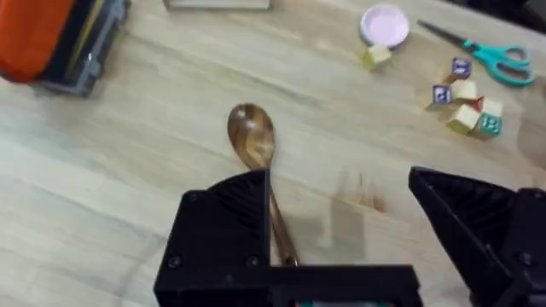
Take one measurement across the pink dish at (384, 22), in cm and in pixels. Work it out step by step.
True span ≈ 8.2 cm
Edge pixels: (361, 21), (409, 29)
Span in pixels = √((409 - 361)² + (29 - 21)²) = 49 px
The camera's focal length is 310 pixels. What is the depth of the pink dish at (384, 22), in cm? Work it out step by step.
Depth = focal length · true span / span in pixels = 310 · 8.2 / 49 = 51.9 cm
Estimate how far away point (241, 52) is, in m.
0.513
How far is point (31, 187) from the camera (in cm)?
43.7
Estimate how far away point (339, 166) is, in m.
0.468
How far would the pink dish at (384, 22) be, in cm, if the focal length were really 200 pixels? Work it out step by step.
Depth = focal length · true span / span in pixels = 200 · 8.2 / 49 = 33.5 cm
